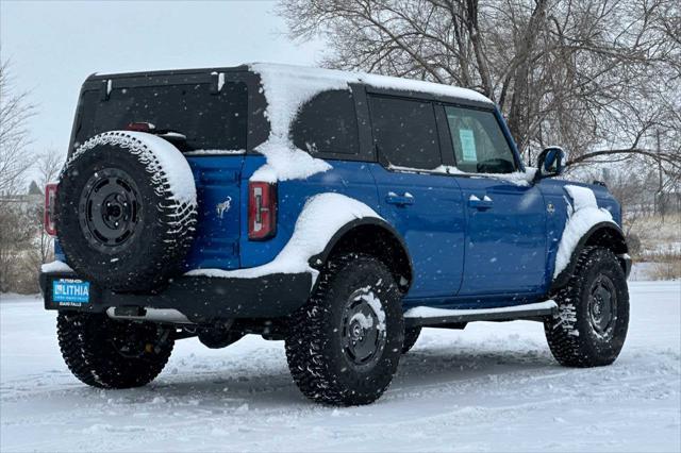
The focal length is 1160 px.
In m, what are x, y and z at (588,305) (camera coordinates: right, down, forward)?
(1.93, 0.62, 9.05)

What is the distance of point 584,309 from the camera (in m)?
8.92

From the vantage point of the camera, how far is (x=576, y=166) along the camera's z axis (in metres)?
26.9

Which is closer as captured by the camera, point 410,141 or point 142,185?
point 142,185

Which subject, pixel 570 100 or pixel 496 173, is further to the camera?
pixel 570 100

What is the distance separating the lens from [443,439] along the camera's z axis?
5500 mm

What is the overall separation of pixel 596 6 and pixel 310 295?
21885 millimetres

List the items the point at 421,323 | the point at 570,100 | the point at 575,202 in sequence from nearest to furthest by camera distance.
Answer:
the point at 421,323, the point at 575,202, the point at 570,100

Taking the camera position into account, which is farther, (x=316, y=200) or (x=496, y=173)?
(x=496, y=173)

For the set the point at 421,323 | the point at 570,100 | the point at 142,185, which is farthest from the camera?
the point at 570,100

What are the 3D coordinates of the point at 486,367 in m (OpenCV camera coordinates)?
(1.15, 1.11, 9.16)

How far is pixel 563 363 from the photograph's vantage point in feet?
29.7

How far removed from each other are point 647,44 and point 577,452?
74.0 ft

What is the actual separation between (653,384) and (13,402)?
4135mm

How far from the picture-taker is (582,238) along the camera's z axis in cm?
897

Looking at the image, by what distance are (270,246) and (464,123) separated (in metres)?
2.45

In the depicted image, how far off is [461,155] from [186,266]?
2421 millimetres

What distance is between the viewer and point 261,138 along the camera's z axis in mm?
6488

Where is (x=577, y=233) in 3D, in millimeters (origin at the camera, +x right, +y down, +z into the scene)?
(1830, 53, 8984)

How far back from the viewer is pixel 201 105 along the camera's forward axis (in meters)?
6.80

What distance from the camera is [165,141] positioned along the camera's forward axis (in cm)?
645

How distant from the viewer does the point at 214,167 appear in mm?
6488

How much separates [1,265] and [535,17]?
1283 cm
